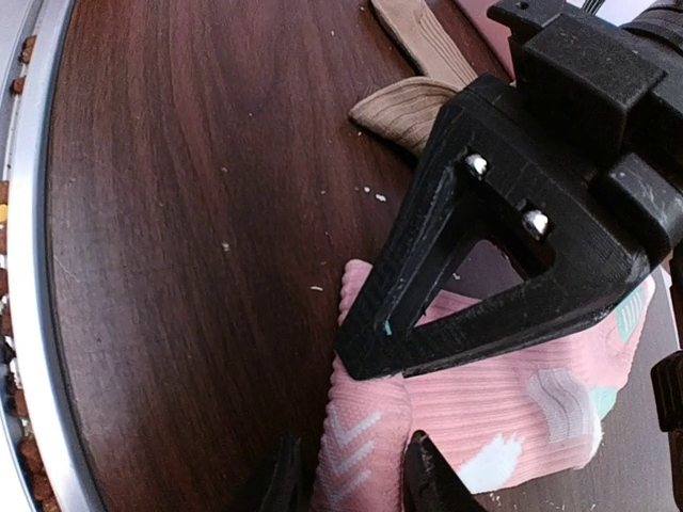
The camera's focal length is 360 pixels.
The estimated depth of the point at (401, 350) from the camera is four inches.
From the lens, the point at (336, 70) is about six inches away.
The distance from the camera to the point at (332, 218) exceeds that to the point at (117, 412) by two inches.
Of the two, the point at (370, 469) and the point at (631, 400), the farther is the point at (631, 400).
A straight line from the point at (332, 218) to the point at (117, 412) would be four inches long.
